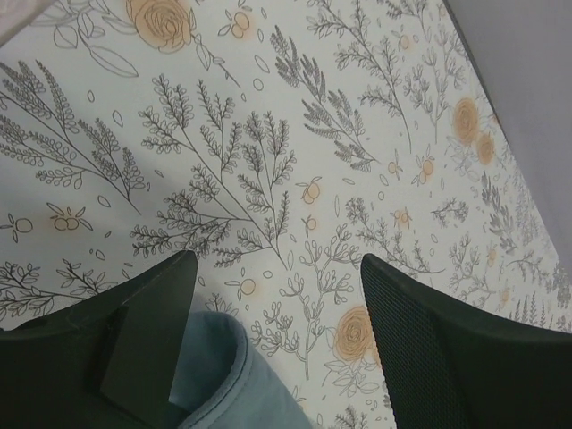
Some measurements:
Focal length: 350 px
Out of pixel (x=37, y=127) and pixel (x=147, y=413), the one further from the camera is pixel (x=37, y=127).
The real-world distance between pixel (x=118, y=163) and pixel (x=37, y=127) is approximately 0.032 m.
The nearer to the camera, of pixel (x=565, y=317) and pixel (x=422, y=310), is pixel (x=422, y=310).
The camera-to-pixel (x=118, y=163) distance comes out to 0.155 m.
